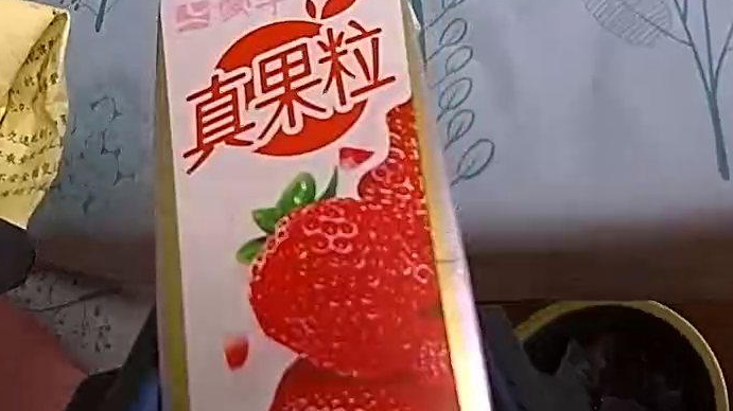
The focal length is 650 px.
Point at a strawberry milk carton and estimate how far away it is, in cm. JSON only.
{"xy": [328, 401], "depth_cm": 9.3}
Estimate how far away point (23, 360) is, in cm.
49.8
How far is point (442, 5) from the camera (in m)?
0.224
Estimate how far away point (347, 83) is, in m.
0.119
